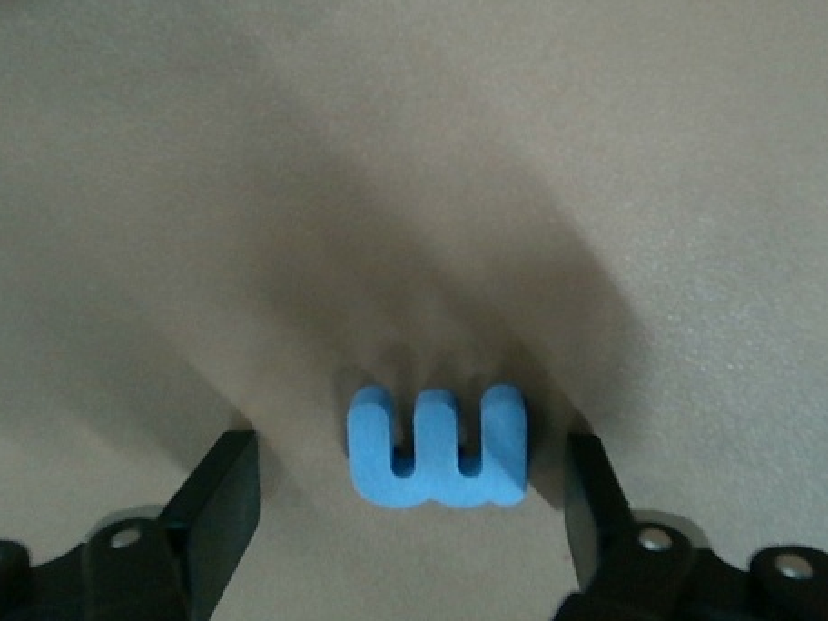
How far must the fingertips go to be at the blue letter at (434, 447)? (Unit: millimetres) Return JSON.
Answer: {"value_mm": 27}
